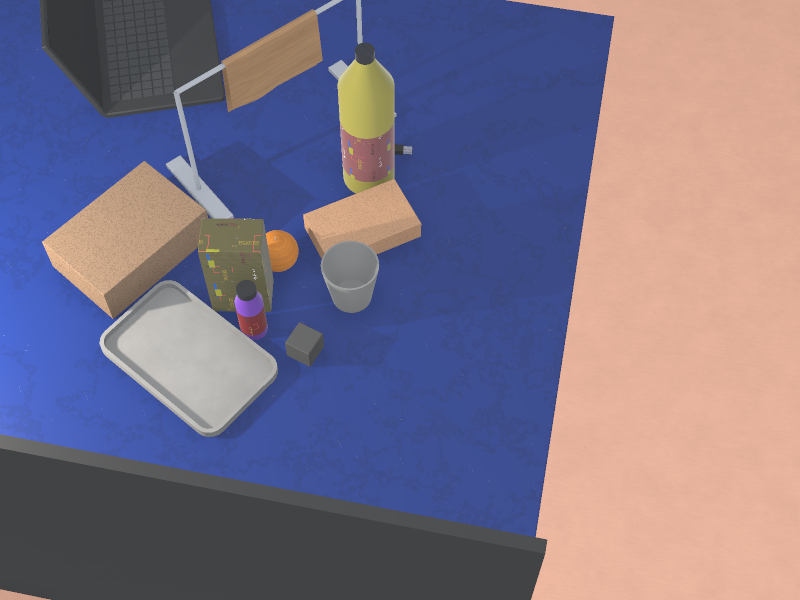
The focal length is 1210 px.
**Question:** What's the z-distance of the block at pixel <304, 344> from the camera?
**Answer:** 1.86 m

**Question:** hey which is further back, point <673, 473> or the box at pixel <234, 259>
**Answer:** point <673, 473>

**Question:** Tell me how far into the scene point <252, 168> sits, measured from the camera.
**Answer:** 2.09 m

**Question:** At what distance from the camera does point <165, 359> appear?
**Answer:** 1.89 m

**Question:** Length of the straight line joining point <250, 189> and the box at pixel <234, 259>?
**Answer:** 0.29 m

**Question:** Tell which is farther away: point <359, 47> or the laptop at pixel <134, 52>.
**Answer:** the laptop at pixel <134, 52>

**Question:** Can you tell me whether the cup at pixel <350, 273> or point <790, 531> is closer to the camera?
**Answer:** the cup at pixel <350, 273>

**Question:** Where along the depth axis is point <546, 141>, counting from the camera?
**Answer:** 2.12 m

